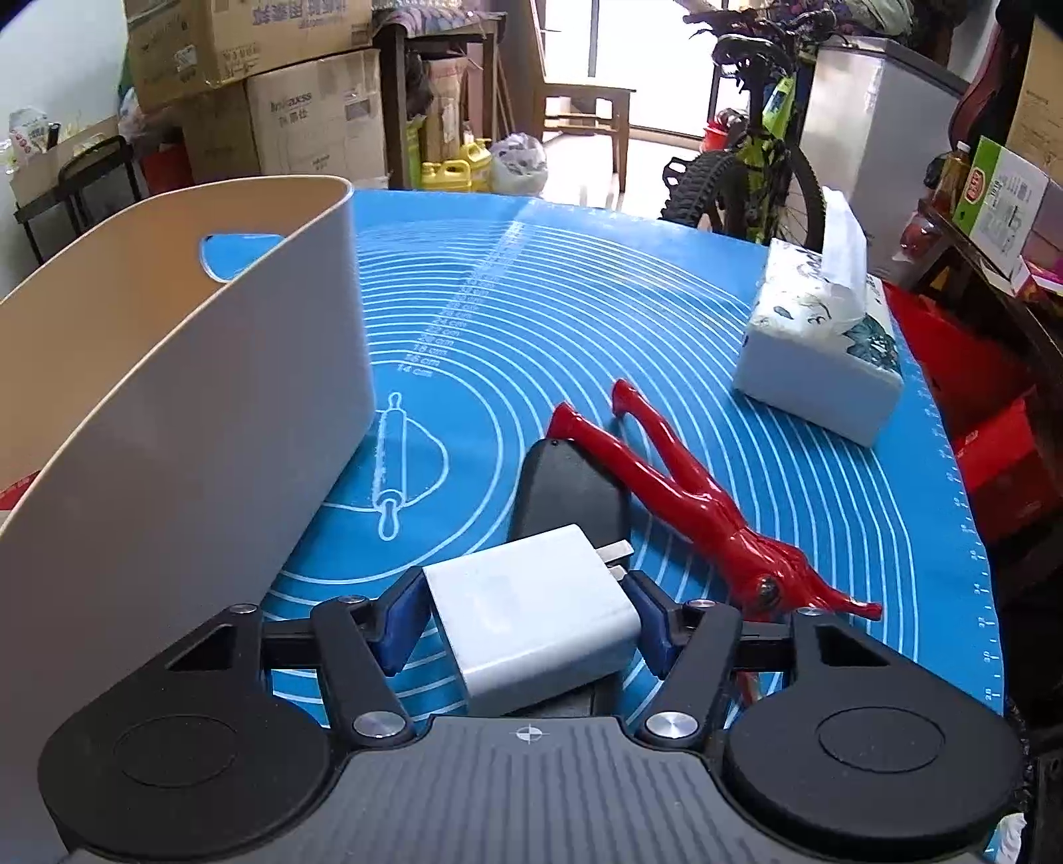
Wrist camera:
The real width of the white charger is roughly 0.04 m.
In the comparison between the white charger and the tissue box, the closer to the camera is the white charger.
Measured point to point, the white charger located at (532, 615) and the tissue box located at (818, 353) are 0.20 m apart.
